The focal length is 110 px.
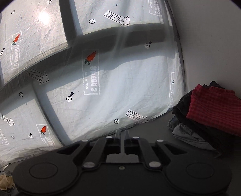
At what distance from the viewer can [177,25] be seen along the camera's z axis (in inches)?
20.03

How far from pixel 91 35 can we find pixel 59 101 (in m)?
0.36

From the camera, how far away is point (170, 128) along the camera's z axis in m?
0.54

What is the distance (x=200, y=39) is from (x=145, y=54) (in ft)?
1.08

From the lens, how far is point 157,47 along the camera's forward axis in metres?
0.54

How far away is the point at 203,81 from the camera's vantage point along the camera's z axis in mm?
517

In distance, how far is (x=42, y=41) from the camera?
38.7 cm

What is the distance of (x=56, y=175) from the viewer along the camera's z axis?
4.2cm

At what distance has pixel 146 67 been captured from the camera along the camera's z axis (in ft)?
1.88

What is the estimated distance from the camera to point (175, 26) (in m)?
0.51

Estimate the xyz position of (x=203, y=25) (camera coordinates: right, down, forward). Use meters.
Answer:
(0.402, -0.396, 0.346)

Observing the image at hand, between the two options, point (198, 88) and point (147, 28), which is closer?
point (198, 88)

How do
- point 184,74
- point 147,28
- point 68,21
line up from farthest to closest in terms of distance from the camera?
point 184,74, point 147,28, point 68,21

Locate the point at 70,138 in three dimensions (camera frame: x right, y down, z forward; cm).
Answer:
(-31.2, 19.9, 60.0)

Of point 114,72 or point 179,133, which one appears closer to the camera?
point 179,133

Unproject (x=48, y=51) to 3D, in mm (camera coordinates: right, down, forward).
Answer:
(-363, -256, 412)

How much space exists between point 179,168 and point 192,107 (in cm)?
38.3

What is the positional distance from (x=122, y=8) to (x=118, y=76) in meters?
0.38

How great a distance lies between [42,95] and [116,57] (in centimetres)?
41.9

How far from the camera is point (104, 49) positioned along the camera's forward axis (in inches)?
19.01

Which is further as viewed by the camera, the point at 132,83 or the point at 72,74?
the point at 132,83

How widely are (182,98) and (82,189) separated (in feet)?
1.68

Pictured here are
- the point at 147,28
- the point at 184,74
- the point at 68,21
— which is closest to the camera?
the point at 68,21
